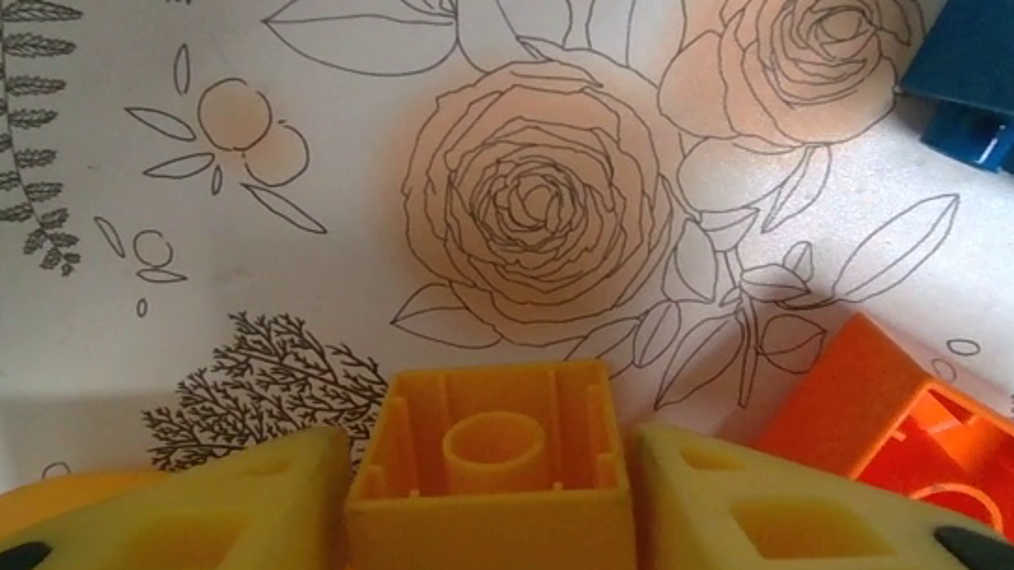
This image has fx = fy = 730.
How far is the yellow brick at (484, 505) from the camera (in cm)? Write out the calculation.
Real size ≈ 3.0 cm
Edge pixels: (345, 512), (631, 498)
Apparent size = √((631 − 345)² + (512 − 498)²) = 286 px
Depth = focal length × real size ÷ apparent size = 730 × 3.0 ÷ 286 = 7.7 cm
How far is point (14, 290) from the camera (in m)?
0.11
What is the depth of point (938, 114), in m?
0.09
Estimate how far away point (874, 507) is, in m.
0.07
